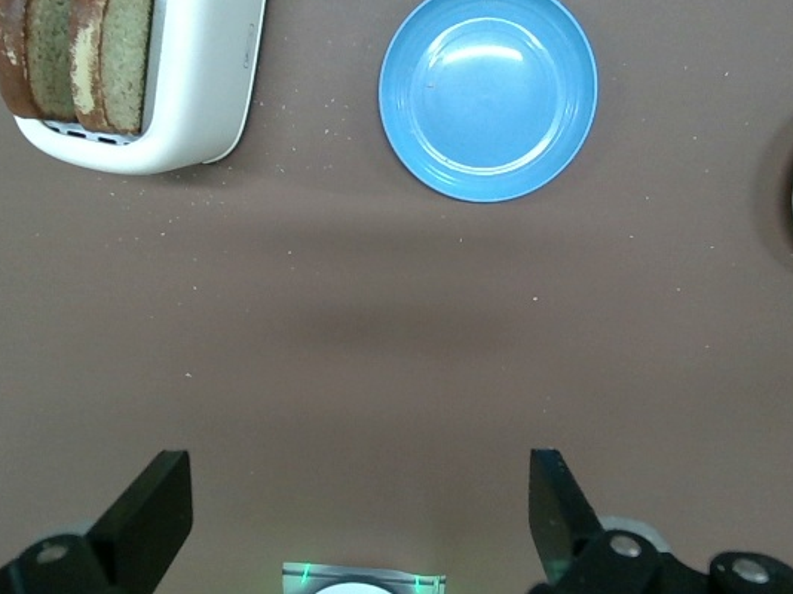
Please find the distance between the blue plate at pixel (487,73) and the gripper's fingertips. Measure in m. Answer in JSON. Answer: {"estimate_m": 0.442}
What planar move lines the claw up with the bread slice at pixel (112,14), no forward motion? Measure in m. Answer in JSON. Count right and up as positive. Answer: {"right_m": -0.156, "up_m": 0.181}
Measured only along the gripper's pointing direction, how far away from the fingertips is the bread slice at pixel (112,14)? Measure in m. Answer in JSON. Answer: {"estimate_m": 0.184}
